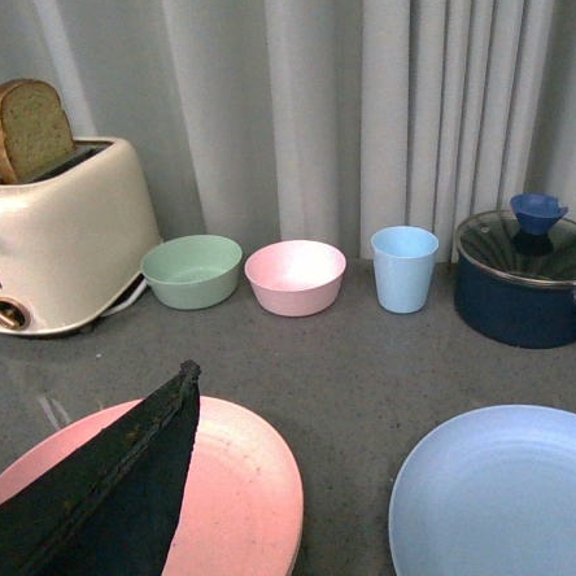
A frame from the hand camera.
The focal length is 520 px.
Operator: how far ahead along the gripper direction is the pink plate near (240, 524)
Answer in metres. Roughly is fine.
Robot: 0.14 m
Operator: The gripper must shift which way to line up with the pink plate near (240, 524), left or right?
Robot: Left
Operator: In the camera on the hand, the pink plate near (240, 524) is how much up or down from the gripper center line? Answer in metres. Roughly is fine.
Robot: Down 0.26 m
